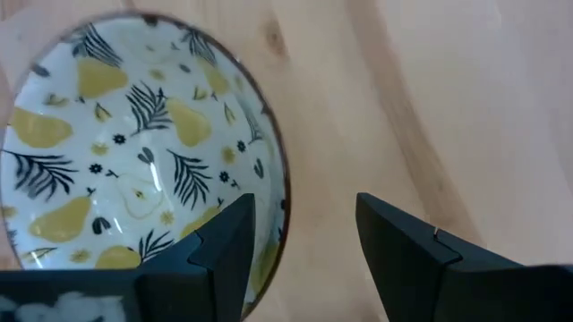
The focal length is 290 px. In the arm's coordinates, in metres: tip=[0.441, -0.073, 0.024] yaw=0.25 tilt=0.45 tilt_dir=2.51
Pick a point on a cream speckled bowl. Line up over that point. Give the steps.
Cream speckled bowl: pixel (141, 142)
Where the gripper would land: (325, 197)
Error right in the picture ~ -0.088 m
Error up in the picture ~ 0.027 m
Picture right, in the arm's axes = (cos(yaw), sin(yaw)) = (cos(0.25), sin(0.25)) = (0.969, 0.247)
Picture up, in the arm's axes = (-sin(yaw), cos(yaw)) = (-0.247, 0.969)
Move = error right * picture right + error up * picture up = -0.088 * (0.969, 0.247) + 0.027 * (-0.247, 0.969) = (-0.092, 0.004) m
Target = tip + move = (0.441, -0.073) + (-0.092, 0.004) = (0.349, -0.069) m
Length of the move = sqrt((-0.092)**2 + 0.004**2) = 0.092 m
Lined up before the move (within 0.02 m)? 0.092 >= 0.02, so no
